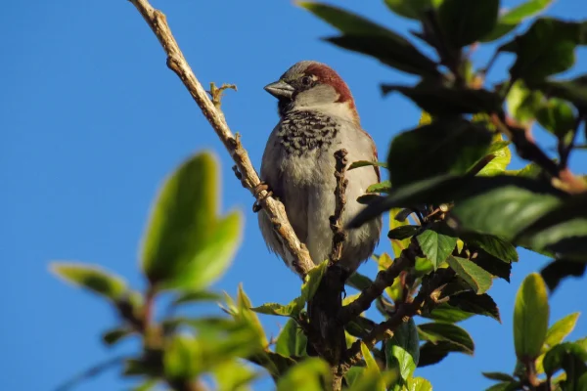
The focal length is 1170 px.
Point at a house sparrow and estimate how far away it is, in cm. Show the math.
Pixel: (313, 166)
Edge pixels: (307, 61), (342, 336)
Span in pixels = √((342 − 307)² + (336 − 61)²) = 277 px
Actual span ≈ 14.3 cm
Distance from the camera = focal length × actual span / span in pixels = 1170 × 14.3 / 277 = 60.4 cm
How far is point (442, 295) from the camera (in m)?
0.426
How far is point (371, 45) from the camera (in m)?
0.242
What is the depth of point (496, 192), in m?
0.241
